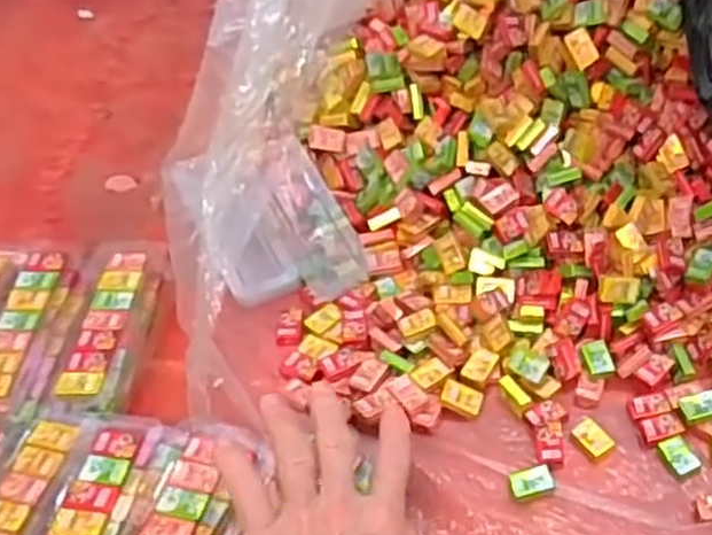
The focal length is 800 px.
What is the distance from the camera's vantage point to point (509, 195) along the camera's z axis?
1.872ft

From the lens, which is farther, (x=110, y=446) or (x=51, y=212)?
(x=51, y=212)

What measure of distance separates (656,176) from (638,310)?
109 millimetres

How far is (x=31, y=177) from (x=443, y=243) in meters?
0.358

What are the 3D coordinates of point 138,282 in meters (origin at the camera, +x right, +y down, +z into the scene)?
(-0.139, 0.015, 0.588)

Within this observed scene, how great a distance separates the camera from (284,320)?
579 mm

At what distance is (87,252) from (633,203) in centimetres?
38.0

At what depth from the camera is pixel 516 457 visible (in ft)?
1.570

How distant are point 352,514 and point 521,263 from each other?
229 mm

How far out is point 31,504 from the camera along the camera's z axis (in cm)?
47.6

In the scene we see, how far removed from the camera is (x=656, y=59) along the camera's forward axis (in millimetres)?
583

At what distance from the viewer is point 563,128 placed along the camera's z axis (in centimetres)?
60.4

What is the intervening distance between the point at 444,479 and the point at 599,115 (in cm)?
29.2

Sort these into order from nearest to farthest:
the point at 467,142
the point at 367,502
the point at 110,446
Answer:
the point at 367,502, the point at 110,446, the point at 467,142

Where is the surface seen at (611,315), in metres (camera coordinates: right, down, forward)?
(0.170, 0.030, 0.514)

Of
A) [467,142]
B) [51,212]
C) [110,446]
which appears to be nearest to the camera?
[110,446]

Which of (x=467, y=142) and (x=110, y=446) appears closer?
(x=110, y=446)

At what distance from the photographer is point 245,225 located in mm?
537

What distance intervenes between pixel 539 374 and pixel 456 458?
7.7 cm

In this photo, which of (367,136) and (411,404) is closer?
(411,404)

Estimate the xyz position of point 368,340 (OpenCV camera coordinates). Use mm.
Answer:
(11, 50, 547)

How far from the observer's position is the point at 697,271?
50.4 centimetres

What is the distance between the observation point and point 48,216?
705mm
